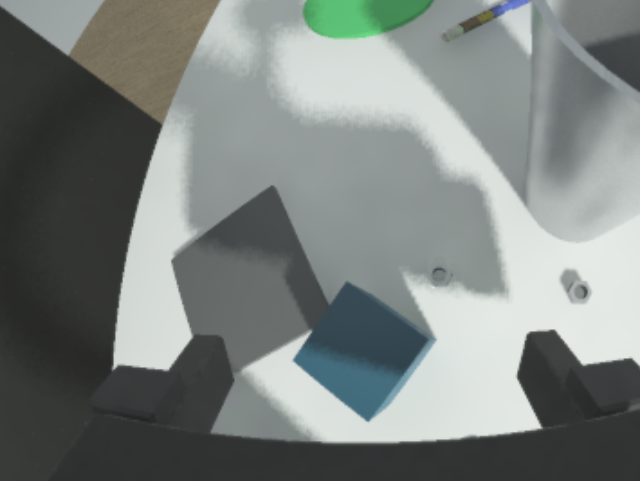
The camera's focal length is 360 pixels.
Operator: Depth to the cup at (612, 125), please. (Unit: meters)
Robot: 0.051 meters
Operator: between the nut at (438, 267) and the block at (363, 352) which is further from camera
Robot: the nut
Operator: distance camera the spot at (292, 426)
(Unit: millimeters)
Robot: 156 millimeters
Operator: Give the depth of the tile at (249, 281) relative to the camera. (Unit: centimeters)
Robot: 18.1 centimeters
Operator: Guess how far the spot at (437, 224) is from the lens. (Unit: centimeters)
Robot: 15.6 centimeters
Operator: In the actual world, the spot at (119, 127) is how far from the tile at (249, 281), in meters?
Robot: 0.500 meters
